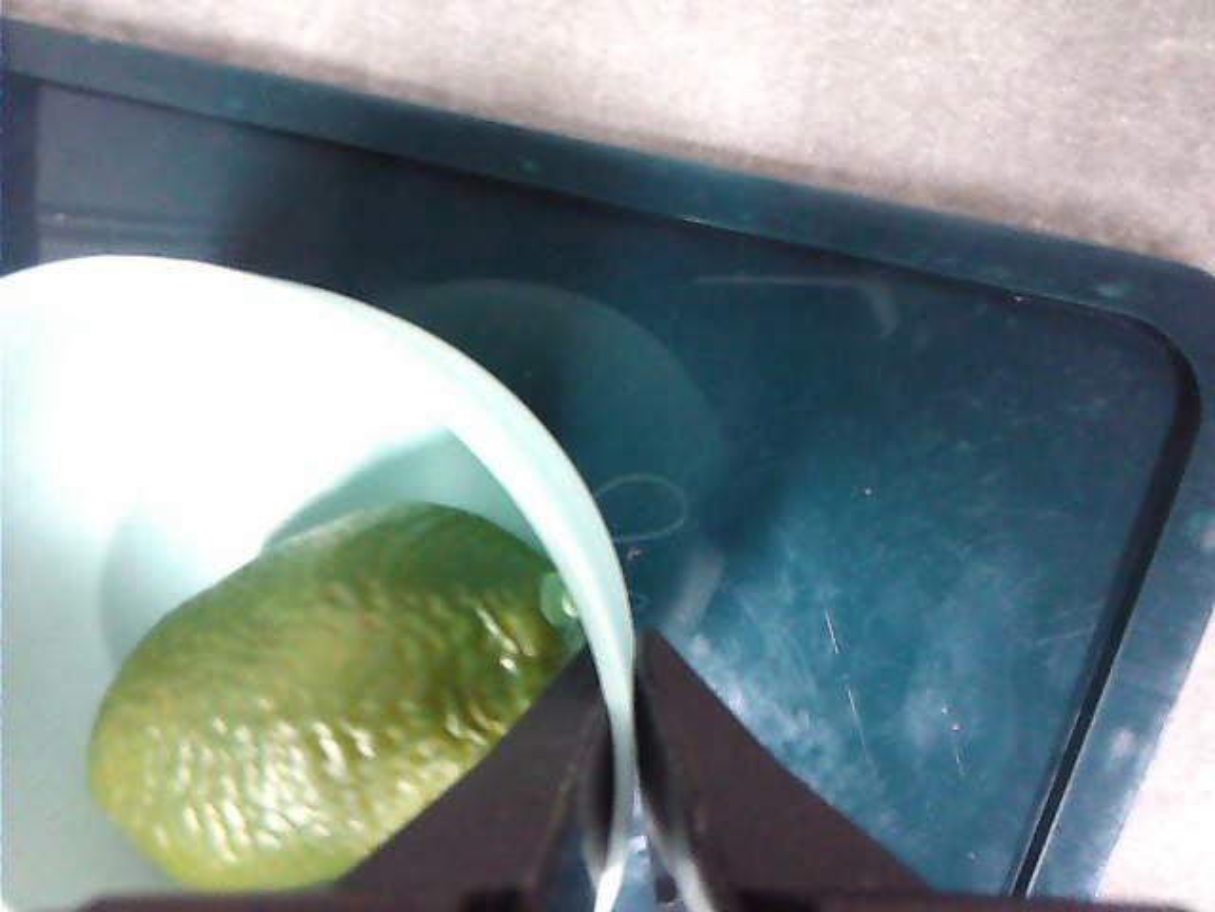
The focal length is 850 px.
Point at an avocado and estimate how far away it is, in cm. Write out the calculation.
Location: (333, 705)
Edge pixels: (138, 846), (507, 532)
Size in the image = √((507 - 138)² + (846 - 532)²) = 485 px
True size ≈ 6.8 cm
Depth = focal length · true size / size in the image = 850 · 6.8 / 485 = 11.9 cm
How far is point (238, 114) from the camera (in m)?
0.162
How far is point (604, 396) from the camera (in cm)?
16.2
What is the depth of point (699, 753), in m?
0.086
